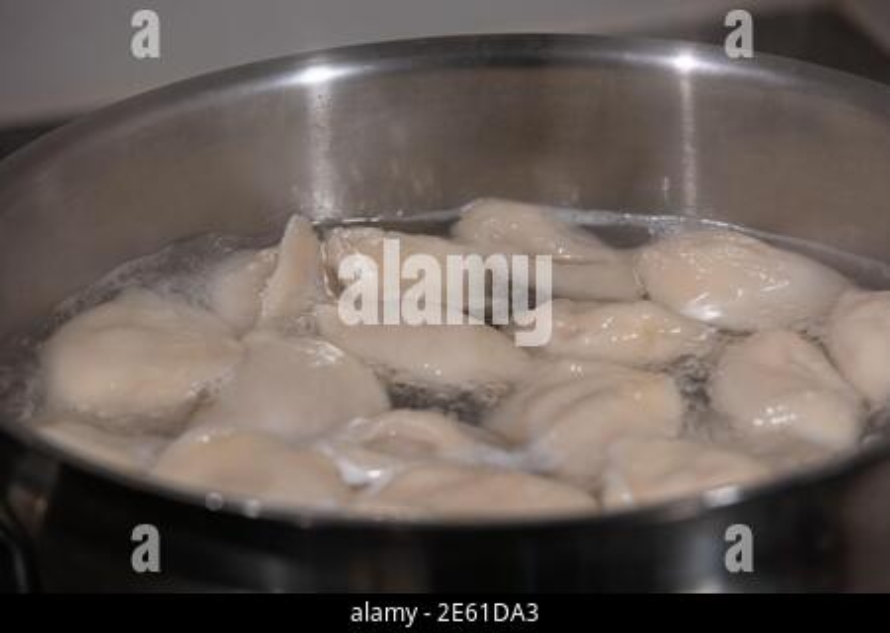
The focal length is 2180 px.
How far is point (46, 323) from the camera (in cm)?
68.6
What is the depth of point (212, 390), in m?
0.642
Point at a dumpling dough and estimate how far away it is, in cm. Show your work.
Pixel: (473, 493)
Endpoints: (358, 497), (594, 501)
Apparent size = √((594 - 358)² + (501 - 497)²) = 236 px
Actual size ≈ 6.0 cm
Depth = focal length · actual size / apparent size = 2180 · 6.0 / 236 = 55.4 cm
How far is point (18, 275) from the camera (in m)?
0.670
